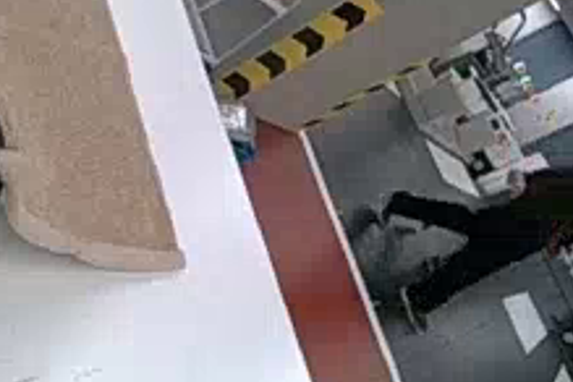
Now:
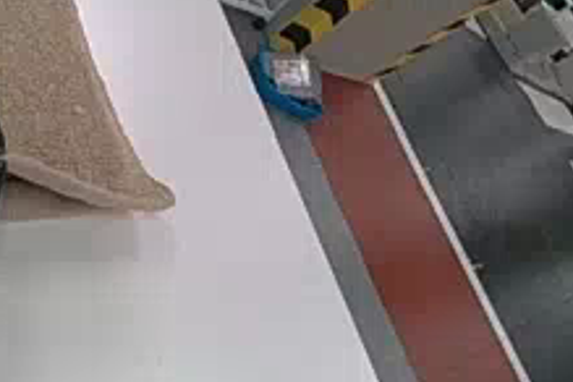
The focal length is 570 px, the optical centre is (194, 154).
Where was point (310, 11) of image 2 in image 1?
[251, 65]
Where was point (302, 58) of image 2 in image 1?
[240, 105]
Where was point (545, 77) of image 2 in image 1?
[448, 137]
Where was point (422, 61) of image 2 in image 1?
[343, 116]
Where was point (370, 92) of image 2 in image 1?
[296, 140]
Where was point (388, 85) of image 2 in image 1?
[312, 134]
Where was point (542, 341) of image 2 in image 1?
[426, 375]
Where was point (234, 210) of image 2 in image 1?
[227, 242]
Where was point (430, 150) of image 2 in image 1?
[344, 196]
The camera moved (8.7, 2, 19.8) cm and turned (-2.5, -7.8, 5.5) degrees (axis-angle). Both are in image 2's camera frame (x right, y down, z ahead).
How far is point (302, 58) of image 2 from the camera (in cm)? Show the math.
In image 1: (240, 105)
Lens distortion: small
Corrected for the turn = (240, 105) rotated by (2.5, 7.8, -5.5) degrees = (313, 71)
Disparity in y = 71 - 58 = 13 px
Pixels from centre = 71 - 154 = -83 px
Depth = (focal length * move down - pixels from centre * move ahead) / disparity = (570 * 2 - (-83) * 19.8) / 13 = (1140 - (-1643.4)) / 13 = 2783.4 / 13 = 214.1 cm
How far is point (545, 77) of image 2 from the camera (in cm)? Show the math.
In image 1: (448, 137)
Lens distortion: small
Corrected for the turn = (448, 137) rotated by (2.5, 7.8, -5.5) degrees = (544, 80)
Disparity in y = 80 - 77 = 3 px, too small to triangulate
Depth by eye ~ 674.9 cm
